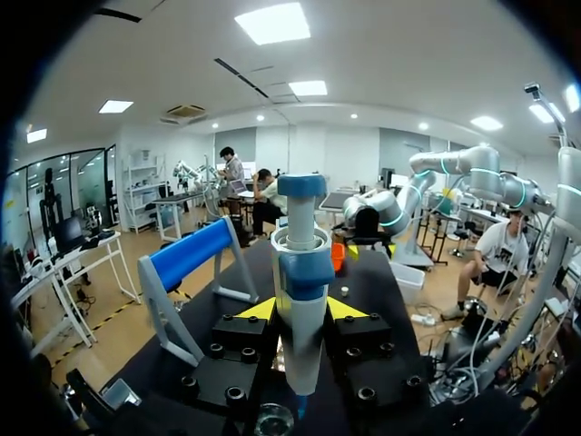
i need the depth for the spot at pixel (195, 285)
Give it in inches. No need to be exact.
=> approx. 71in
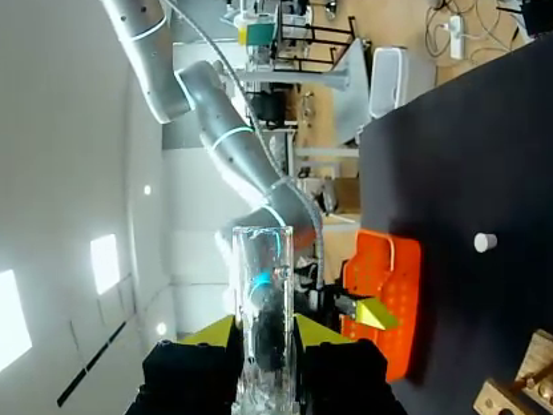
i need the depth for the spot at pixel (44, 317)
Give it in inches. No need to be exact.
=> approx. 59in
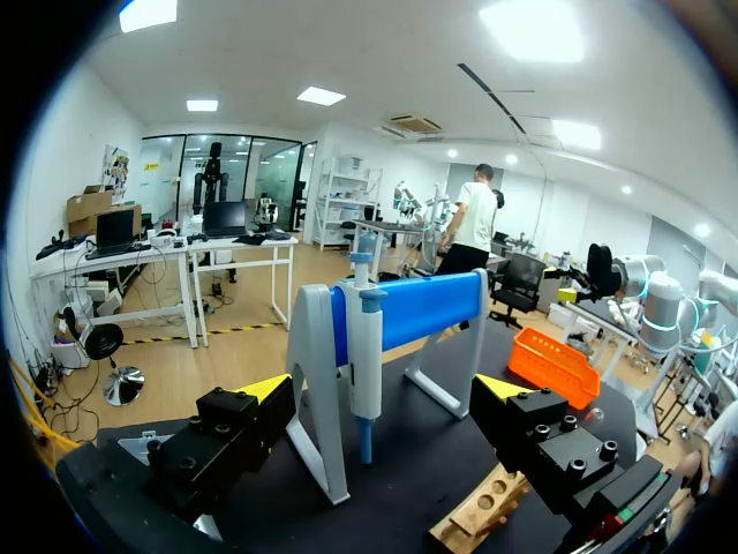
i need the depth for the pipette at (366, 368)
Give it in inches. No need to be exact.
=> approx. 8in
